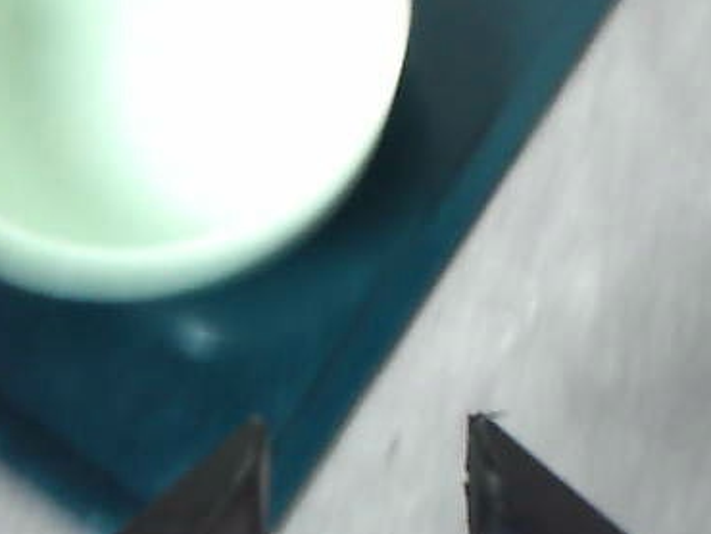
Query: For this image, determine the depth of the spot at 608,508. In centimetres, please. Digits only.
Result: 23.5
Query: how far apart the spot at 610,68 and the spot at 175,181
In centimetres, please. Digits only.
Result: 13.6
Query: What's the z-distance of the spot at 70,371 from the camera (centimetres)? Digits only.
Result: 26.0
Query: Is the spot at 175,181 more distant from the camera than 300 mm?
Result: Nope.
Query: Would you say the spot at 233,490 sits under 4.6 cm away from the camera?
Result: Nope.
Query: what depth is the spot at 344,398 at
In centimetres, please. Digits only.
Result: 24.4
